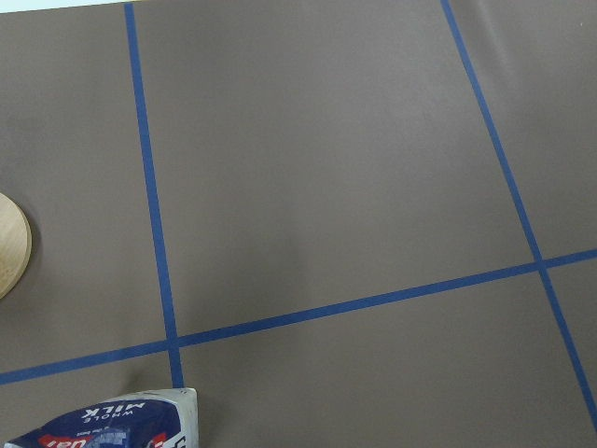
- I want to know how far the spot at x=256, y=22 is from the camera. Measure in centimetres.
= 53.1
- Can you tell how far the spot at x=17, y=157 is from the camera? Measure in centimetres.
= 44.9
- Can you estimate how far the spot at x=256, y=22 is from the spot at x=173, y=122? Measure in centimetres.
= 16.8
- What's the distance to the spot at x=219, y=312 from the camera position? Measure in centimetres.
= 42.8
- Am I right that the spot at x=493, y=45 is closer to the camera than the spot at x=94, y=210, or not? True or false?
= False.
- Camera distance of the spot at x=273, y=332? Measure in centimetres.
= 42.8
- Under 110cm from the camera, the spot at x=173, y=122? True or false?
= True.
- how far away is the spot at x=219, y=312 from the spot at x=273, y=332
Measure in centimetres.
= 5.7
